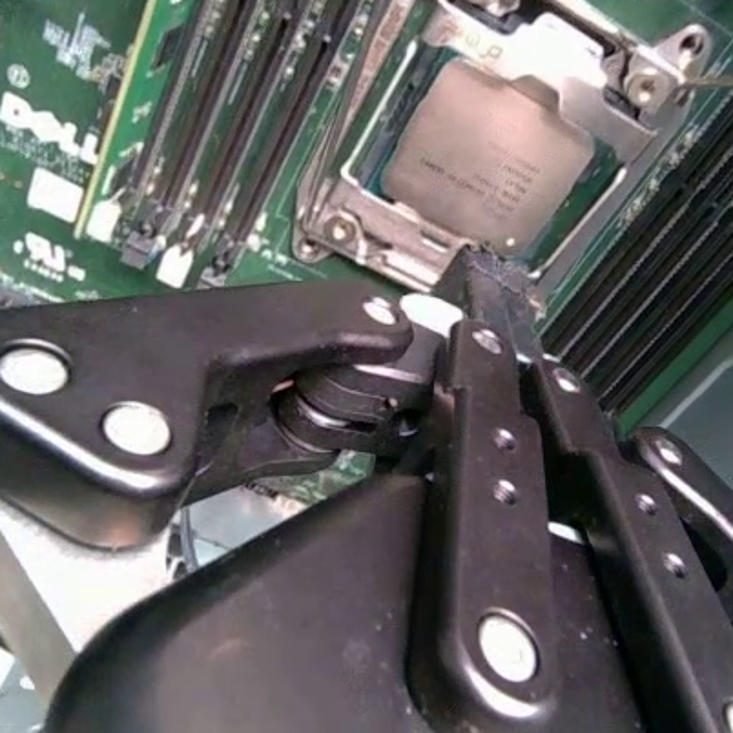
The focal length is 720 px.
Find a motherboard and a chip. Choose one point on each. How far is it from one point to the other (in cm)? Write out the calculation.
Motherboard: at (134, 97), depth ~ 15.3 cm
Chip: at (487, 161), depth ~ 17.8 cm
Difference across the image ~ 7.8 cm
Depth difference = 17.8 - 15.3 = 2.5 cm
Total distance = sqrt(difference across the image**2 + depth difference**2) = sqrt(7.8**2 + 2.5**2) = 8.2 cm
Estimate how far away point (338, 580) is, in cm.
6.8
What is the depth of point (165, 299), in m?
0.089
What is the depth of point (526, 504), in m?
0.083
